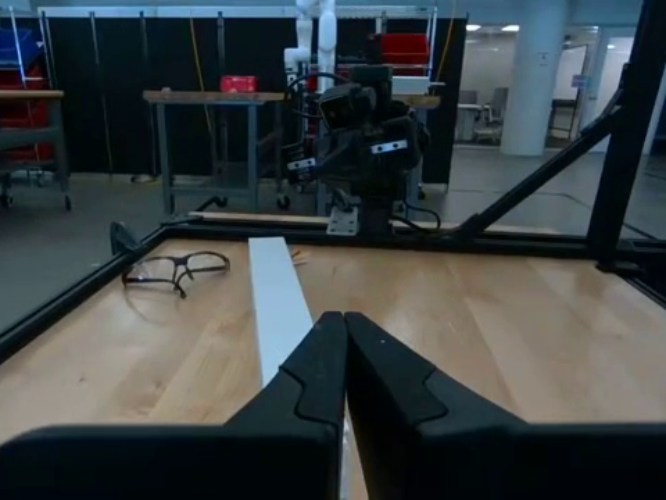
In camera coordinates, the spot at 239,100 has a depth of 8 feet.
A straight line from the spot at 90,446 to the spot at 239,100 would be 9 feet long.
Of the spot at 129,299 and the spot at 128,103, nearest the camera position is the spot at 129,299.
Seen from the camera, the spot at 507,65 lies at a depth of 17 feet.
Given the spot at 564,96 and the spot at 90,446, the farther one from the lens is the spot at 564,96.
